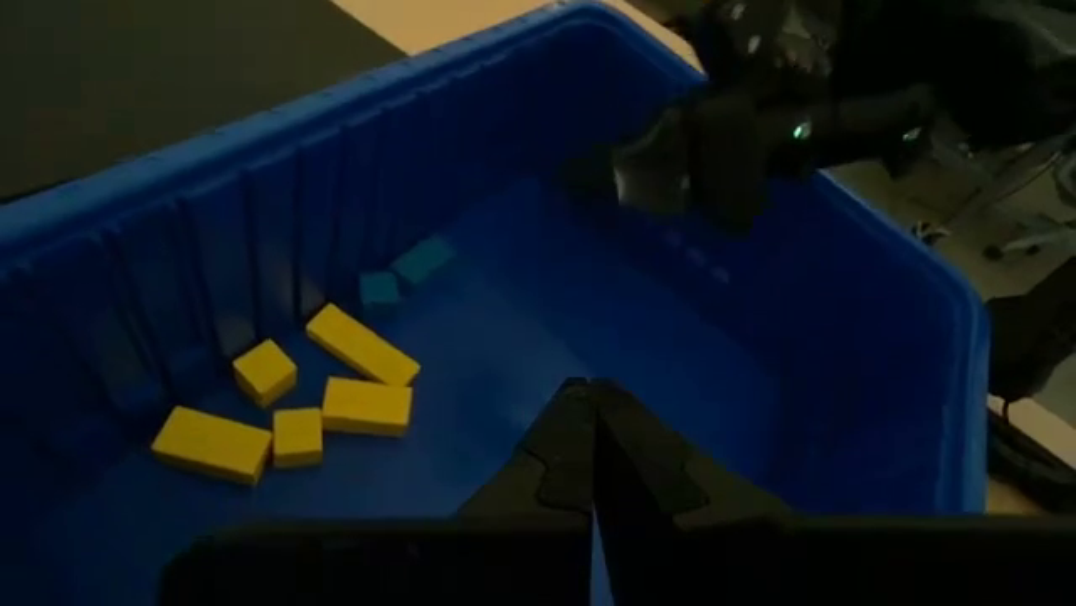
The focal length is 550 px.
Considering only width, is the yellow block at x=210, y=445 narrow enough to pass between fingers opened to 0.7 in? Answer in JSON. -> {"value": false}
Versus the yellow block at x=210, y=445, is the small blue block at x=424, y=260 further right or further left in the image? Answer in JSON. -> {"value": "right"}
Assuming the yellow block at x=210, y=445 stays put, should the small blue block at x=424, y=260 be carried down or up in the picture to reach it? Answer in JSON. -> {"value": "down"}
depth relative to the camera, the small blue block at x=424, y=260 vs the yellow block at x=210, y=445: farther or closer? Answer in JSON. -> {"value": "farther"}
